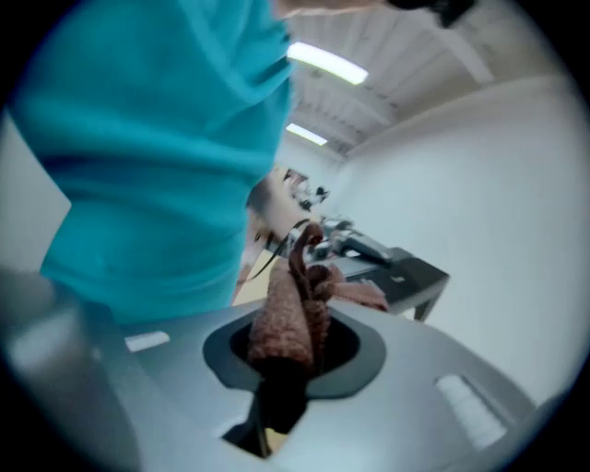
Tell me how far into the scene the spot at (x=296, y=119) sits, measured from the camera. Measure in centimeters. about 403.1 cm
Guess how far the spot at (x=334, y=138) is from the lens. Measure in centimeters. about 426.7 cm
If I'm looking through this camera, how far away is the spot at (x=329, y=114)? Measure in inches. about 114.3 in
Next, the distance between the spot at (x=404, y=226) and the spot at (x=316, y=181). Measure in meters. about 4.211 m
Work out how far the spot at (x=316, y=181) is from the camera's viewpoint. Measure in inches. about 191.9 in
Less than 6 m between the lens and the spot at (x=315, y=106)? yes
